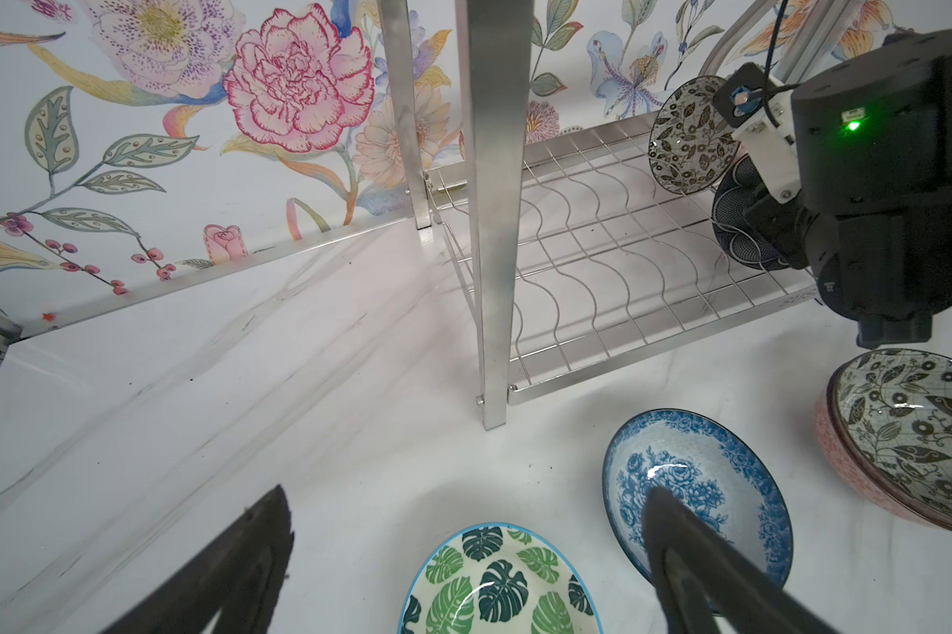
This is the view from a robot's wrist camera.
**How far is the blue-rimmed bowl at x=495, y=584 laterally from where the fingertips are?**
right 2.2 cm

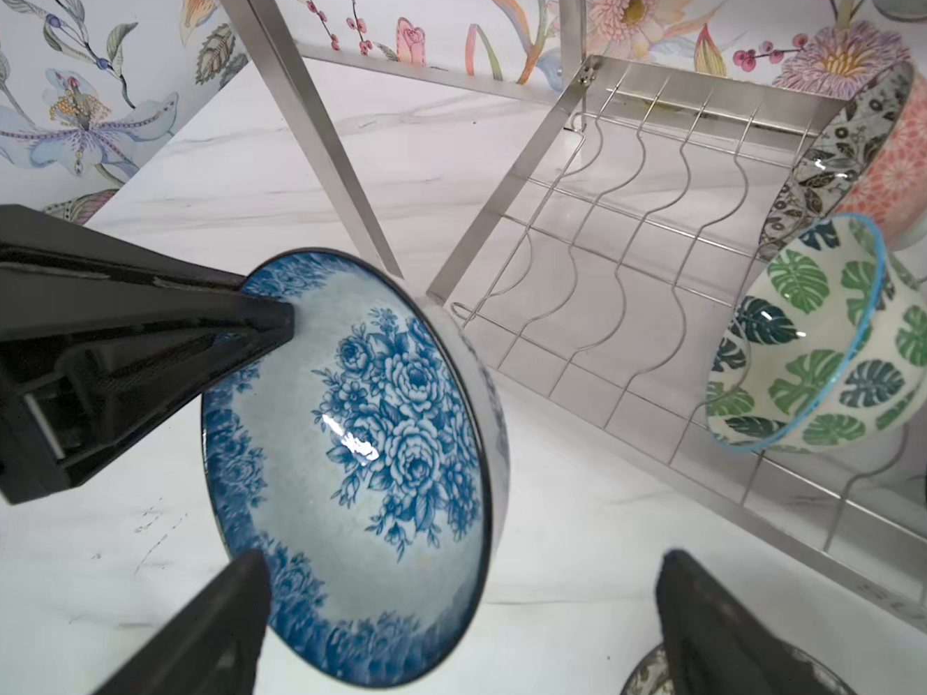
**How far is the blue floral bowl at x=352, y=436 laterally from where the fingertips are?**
left 4.1 cm

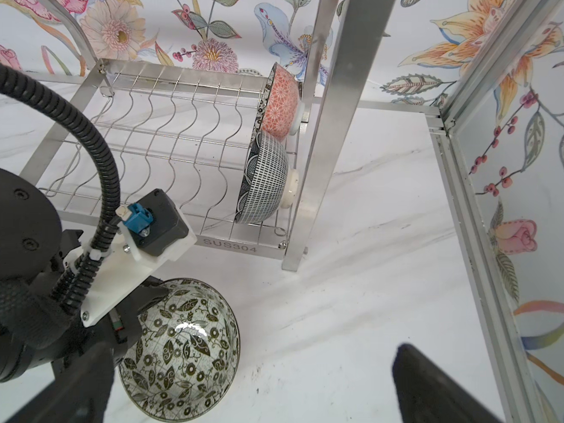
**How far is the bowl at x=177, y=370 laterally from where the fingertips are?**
left 7.2 cm

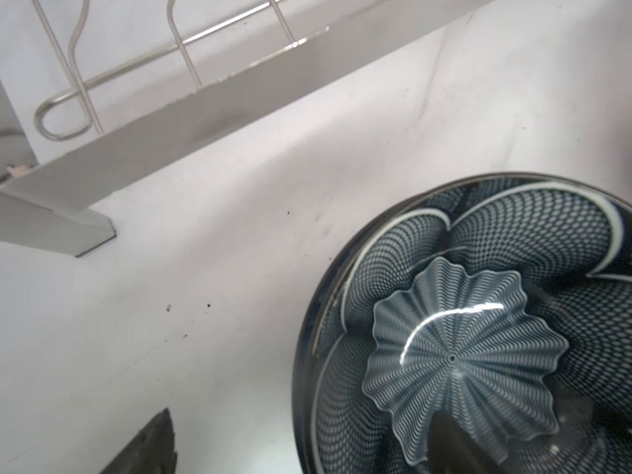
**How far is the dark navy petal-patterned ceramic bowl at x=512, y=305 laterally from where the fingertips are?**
right 8.6 cm

